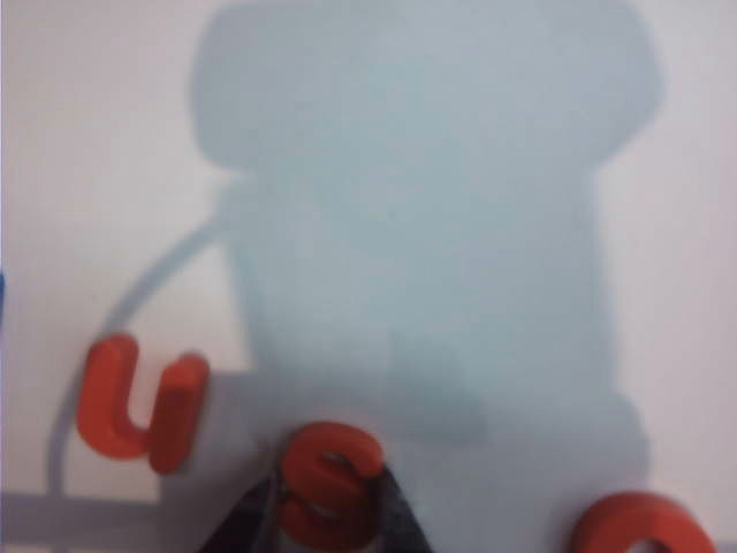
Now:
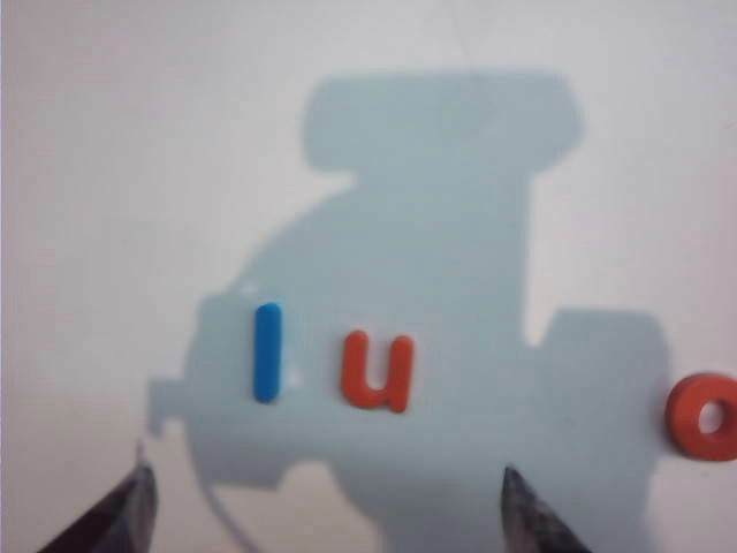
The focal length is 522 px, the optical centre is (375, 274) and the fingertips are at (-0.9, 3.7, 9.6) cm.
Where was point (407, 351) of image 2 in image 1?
[192, 379]
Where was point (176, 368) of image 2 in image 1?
out of view
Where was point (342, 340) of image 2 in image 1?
[87, 348]
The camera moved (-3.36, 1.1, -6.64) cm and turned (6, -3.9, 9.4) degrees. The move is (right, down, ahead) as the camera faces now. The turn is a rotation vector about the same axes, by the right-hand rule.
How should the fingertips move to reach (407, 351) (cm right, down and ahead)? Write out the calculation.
Match in image 1: (192, 379)
Lens distortion: small
With the camera's turn undone = (192, 379) rotated by (-6, 3.9, -9.4) degrees = (250, 461)
Disparity in x = 250 - 407 = -157 px
Pixels from centre = 250 - 375 = -125 px
Depth = (focal length × move right - pixels from centre × move ahead) / disparity = (522 × (-3.36) - (-125) × (-6.64)) / (-157) = (-1753.92 - 830) / (-157) = -2583.92 / (-157) = 16.5 cm
Right of the camera = (x - centre x) × depth / focal length = (407 - 375) × 16.5 / 522 = 1.0 cm
Down from the camera = (y - centre y) × depth / focal length = (351 - 274) × 16.5 / 522 = 2.4 cm
From the fingertips = (right, down, depth) - fingertips = (1.0, 2.4, 16.5) - (-0.9, 3.7, 9.6) = (1.9, -1.3, 6.9) cm
Between the fingers? no
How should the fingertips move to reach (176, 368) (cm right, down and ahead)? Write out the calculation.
Match in image 1: out of view, so can't triangulate
Estimated depth ≈ 17.8 cm
Right of the camera = (x - centre x) × depth / focal length = (176 - 375) × 17.8 / 522 = -6.8 cm
Down from the camera = (y - centre y) × depth / focal length = (368 - 274) × 17.8 / 522 = 3.2 cm
From the fingertips = (right, down, depth) - fingertips = (-6.8, 3.2, 17.8) - (-0.9, 3.7, 9.6) = (-5.9, -0.5, 8.2) cm
Between the fingers? no
